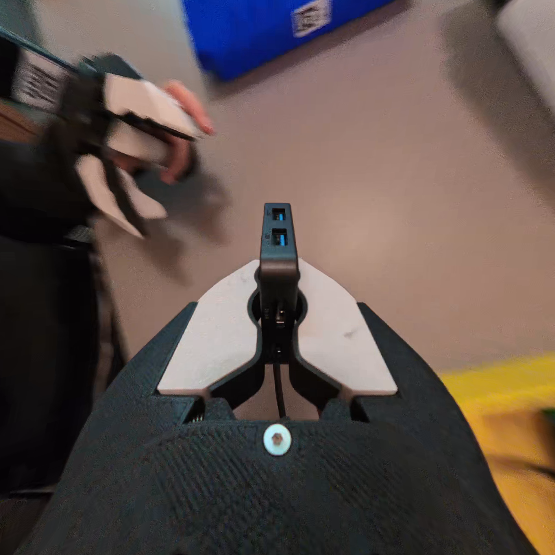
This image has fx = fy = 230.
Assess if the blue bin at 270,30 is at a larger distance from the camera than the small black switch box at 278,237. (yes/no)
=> yes
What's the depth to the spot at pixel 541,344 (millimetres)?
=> 227 millimetres
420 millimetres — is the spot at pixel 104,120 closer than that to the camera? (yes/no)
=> yes
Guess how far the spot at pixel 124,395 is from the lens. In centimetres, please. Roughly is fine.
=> 6 centimetres
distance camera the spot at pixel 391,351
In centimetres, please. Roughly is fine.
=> 7 centimetres
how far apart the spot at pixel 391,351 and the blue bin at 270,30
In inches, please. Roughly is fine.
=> 15 inches
